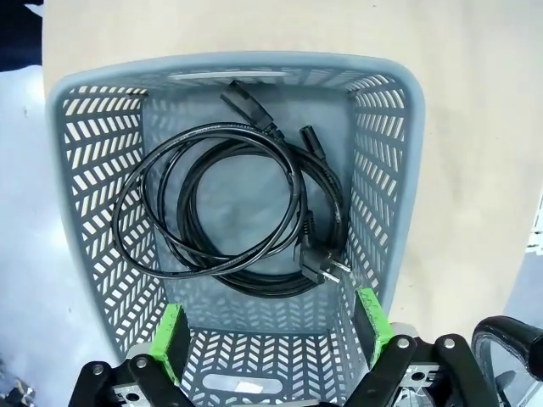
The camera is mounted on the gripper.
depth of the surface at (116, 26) roughly 22.9cm
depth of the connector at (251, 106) roughly 25.5cm
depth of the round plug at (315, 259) roughly 29.1cm
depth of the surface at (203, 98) roughly 25.9cm
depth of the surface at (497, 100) roughly 24.4cm
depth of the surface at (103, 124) roughly 20.5cm
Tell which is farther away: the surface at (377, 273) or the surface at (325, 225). the surface at (325, 225)
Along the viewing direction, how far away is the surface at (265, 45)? roughly 23.9cm
